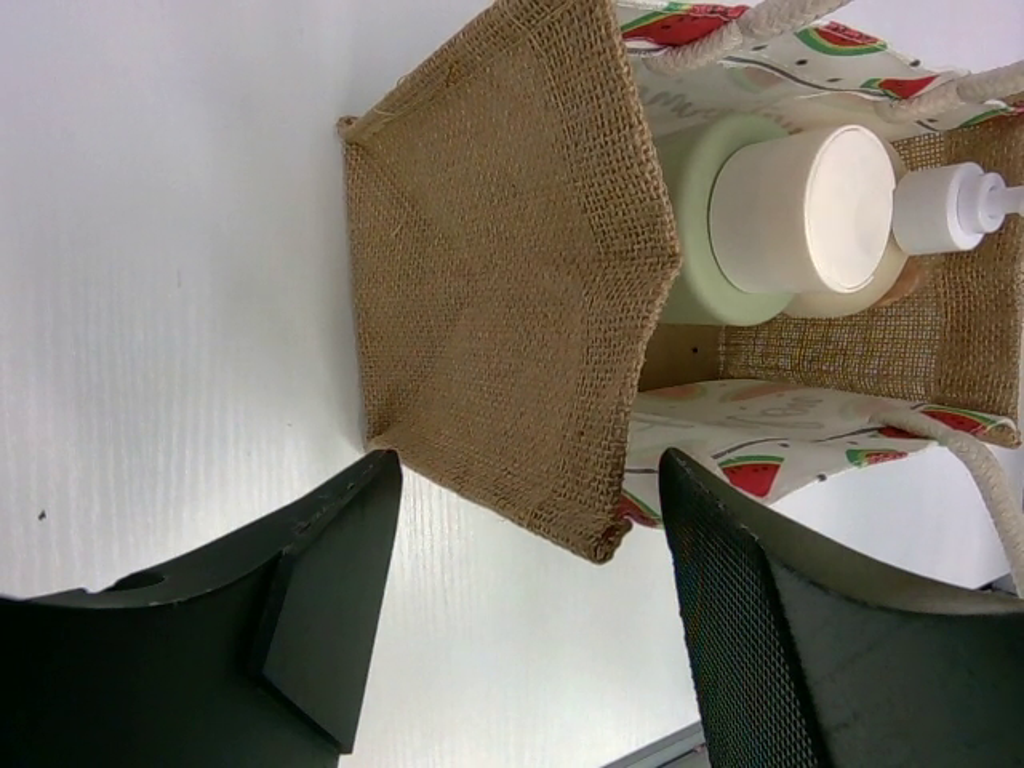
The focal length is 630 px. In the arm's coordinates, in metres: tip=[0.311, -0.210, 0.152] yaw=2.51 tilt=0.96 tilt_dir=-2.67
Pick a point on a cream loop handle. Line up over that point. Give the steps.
Cream loop handle: at (989, 476)
Going straight down, the gripper lands at: (352, 416)
Gap right in the image ≈ 0.152 m
Gap up in the image ≈ -0.013 m
Image right, in the arm's axes = (cos(yaw), sin(yaw)) = (cos(2.51), sin(2.51)) = (-0.807, 0.590)
Image up, in the arm's axes = (-sin(yaw), cos(yaw)) = (-0.590, -0.807)
Move = gap right × image right + gap up × image up = 0.152 × (-0.807, 0.590) + (-0.013) × (-0.590, -0.807) = (-0.115, 0.100) m
Target = tip + move = (0.311, -0.210) + (-0.115, 0.100) = (0.196, -0.110) m
Distance to move = √((-0.115)² + 0.100²) = 0.152 m
Already lined up (within 0.02 m)? 0.152 ≥ 0.02, so no
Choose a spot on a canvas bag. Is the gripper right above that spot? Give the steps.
Canvas bag: at (517, 255)
Going straight down, the gripper lands at: (352, 416)
Gap right in the image ≈ 0.010 m
Gap up in the image ≈ 0.053 m
Image right, in the arm's axes = (cos(yaw), sin(yaw)) = (cos(2.51), sin(2.51)) = (-0.807, 0.590)
Image up, in the arm's axes = (-sin(yaw), cos(yaw)) = (-0.590, -0.807)
Move = gap right × image right + gap up × image up = 0.010 × (-0.807, 0.590) + 0.053 × (-0.590, -0.807) = (-0.039, -0.037) m
Target = tip + move = (0.311, -0.210) + (-0.039, -0.037) = (0.272, -0.247) m
Distance to move = √((-0.039)² + (-0.037)²) = 0.054 m
Lined up (within 0.02 m)? 0.054 ≥ 0.02, so no
